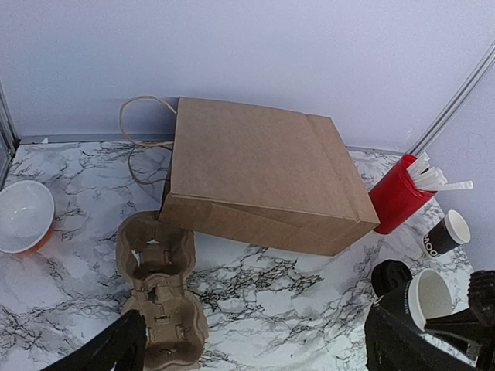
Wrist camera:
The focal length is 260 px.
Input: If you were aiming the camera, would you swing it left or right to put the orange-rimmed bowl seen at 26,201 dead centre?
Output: left
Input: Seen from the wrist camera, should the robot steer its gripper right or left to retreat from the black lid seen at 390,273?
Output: left
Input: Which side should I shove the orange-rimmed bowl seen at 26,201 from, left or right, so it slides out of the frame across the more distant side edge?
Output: left
